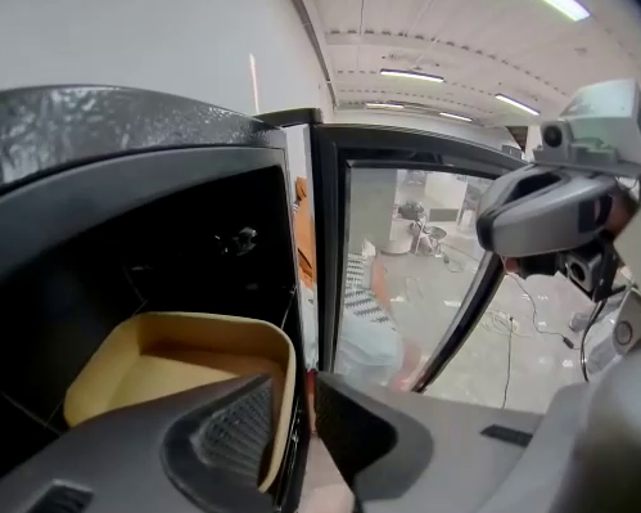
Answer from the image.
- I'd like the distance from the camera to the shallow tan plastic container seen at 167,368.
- Roughly 11.5 centimetres from the viewpoint.
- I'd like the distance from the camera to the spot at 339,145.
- Roughly 17.4 centimetres from the viewpoint.
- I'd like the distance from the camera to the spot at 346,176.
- Roughly 19.7 centimetres from the viewpoint.
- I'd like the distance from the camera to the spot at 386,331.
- Roughly 41.2 centimetres from the viewpoint.
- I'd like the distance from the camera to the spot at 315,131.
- Roughly 16.3 centimetres from the viewpoint.
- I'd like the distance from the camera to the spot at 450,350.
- Roughly 43.2 centimetres from the viewpoint.
